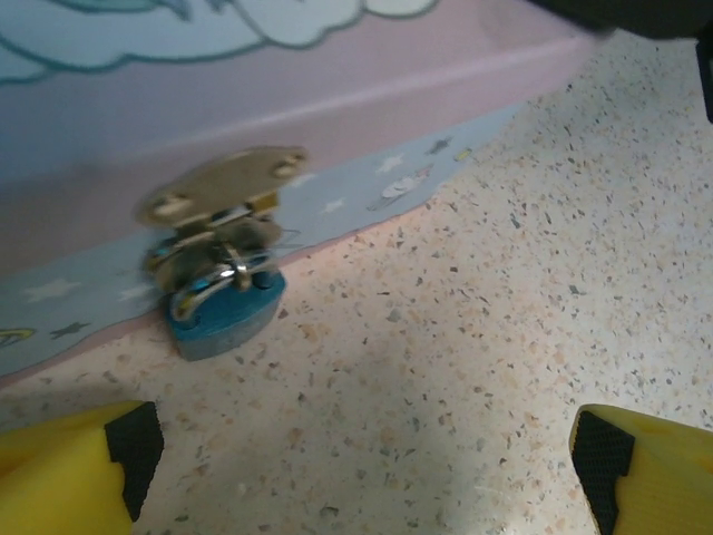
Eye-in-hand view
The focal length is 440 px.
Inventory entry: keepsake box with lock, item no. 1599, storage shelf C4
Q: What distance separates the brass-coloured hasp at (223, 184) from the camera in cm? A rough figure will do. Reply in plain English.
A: About 5 centimetres from the camera.
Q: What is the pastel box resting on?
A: The pastel box is on a speckled surface.
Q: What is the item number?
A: 1599
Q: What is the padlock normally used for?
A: Locking things shut
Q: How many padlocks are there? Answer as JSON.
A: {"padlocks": 1}
